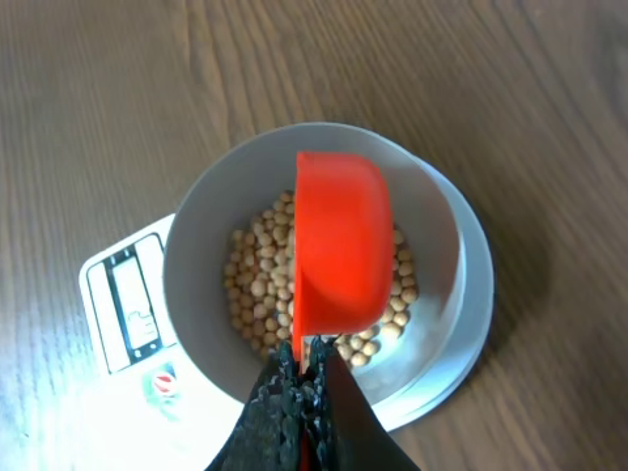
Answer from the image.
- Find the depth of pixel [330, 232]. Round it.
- about 12 centimetres
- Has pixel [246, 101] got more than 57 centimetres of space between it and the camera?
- nope
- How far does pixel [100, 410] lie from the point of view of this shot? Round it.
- about 24 centimetres
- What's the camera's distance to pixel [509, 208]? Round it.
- about 25 centimetres
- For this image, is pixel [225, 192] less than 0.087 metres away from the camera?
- nope
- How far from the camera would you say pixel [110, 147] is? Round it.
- about 30 centimetres
